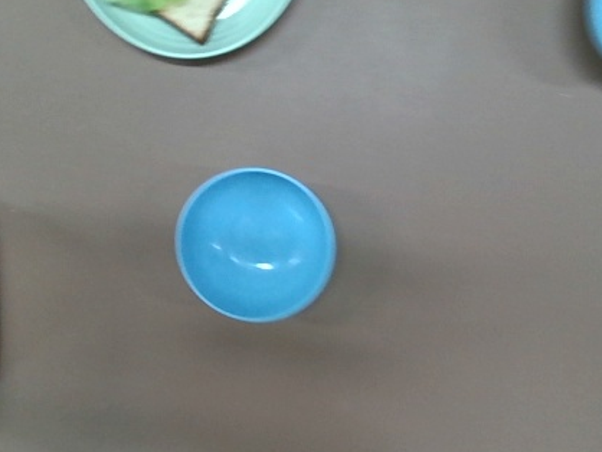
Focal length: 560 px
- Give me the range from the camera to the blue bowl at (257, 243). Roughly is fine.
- 53 centimeters
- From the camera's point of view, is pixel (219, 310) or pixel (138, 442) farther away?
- pixel (138, 442)
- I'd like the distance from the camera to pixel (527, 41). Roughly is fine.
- 50 centimeters
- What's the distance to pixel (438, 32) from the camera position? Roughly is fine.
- 50 centimeters
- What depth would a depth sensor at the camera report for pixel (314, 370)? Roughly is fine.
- 55 centimeters
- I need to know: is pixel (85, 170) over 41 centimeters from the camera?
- yes
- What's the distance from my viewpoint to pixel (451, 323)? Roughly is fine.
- 54 centimeters
